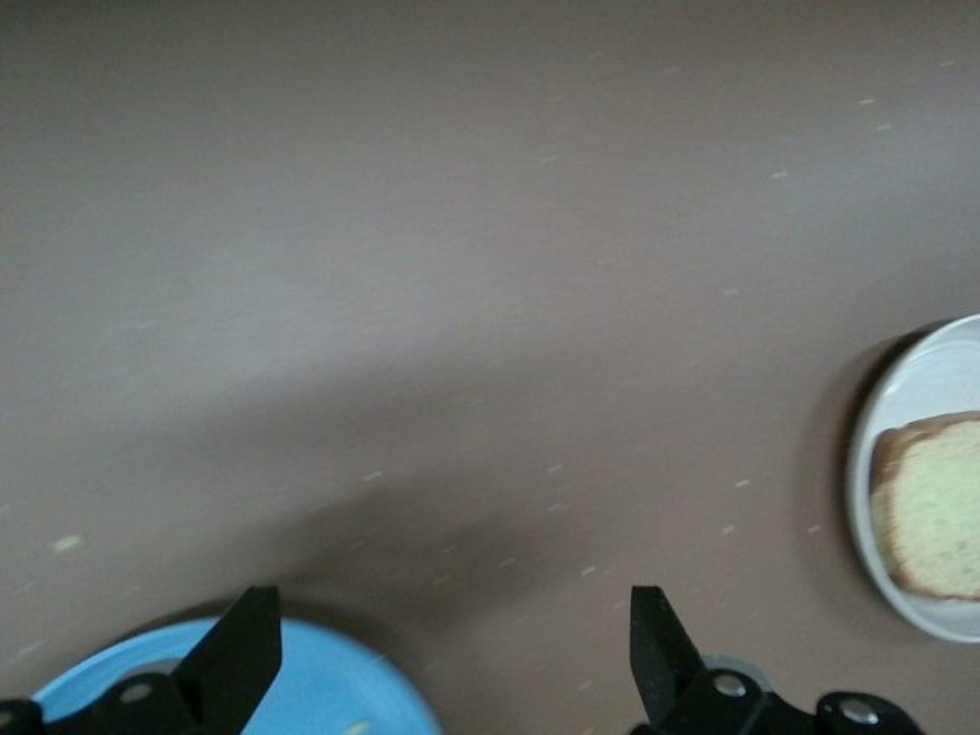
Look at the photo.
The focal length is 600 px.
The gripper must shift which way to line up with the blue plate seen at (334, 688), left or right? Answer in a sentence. To reach the blue plate seen at (334, 688), the hand has to go left.
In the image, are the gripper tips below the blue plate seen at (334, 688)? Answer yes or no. No.
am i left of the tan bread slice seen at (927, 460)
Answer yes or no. Yes.
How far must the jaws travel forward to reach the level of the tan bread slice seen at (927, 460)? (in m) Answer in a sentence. In the gripper's forward direction, the gap from the tips to the tan bread slice seen at (927, 460) measures 0.186 metres.
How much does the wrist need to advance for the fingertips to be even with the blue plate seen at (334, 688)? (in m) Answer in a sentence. Along where the gripper points, the separation between its tips and the blue plate seen at (334, 688) is 0.103 metres.
